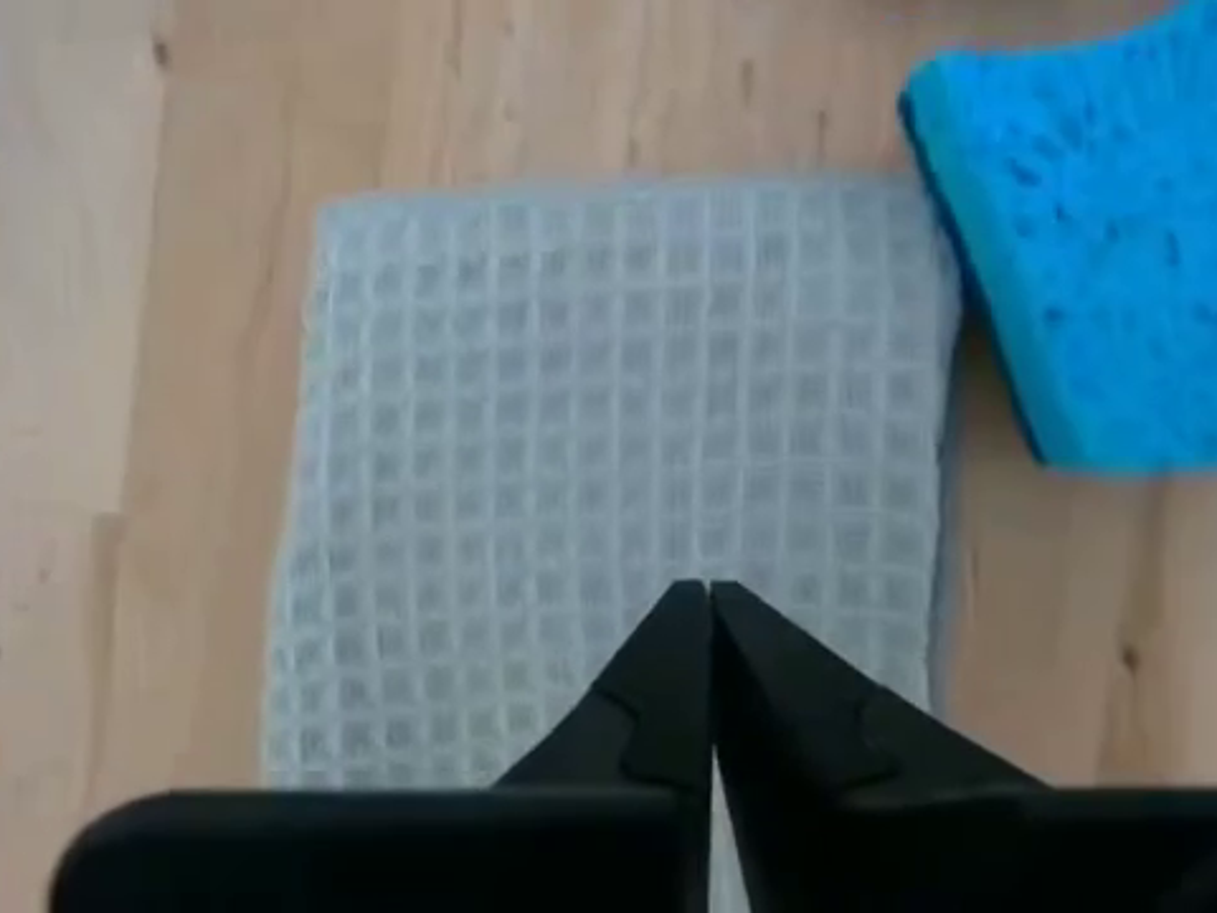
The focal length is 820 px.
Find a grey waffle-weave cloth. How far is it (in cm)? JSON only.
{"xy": [617, 483], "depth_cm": 13.4}
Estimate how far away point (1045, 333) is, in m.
0.113
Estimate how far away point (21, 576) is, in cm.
16.7
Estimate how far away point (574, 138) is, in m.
0.151
